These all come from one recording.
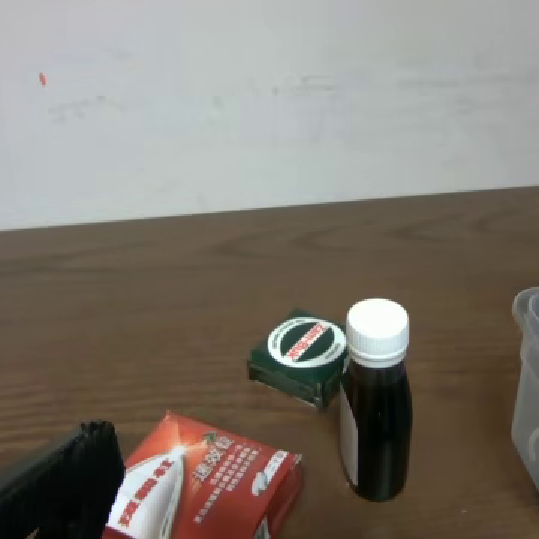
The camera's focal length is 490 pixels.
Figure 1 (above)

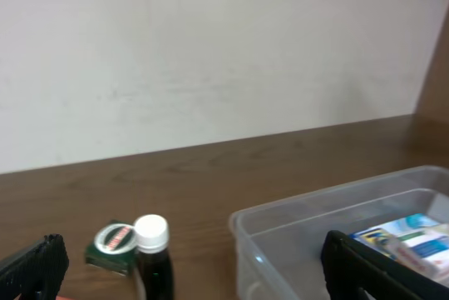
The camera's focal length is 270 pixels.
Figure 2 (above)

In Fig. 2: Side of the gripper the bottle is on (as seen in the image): left
